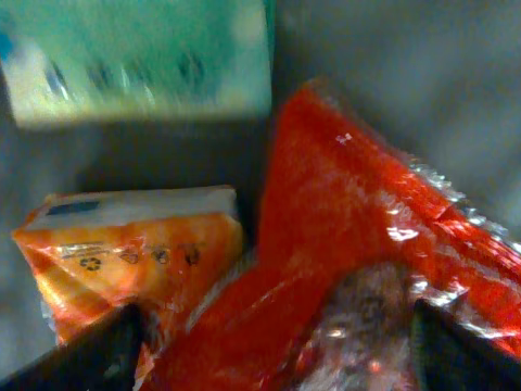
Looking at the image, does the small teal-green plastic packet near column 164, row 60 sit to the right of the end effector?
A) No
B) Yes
A

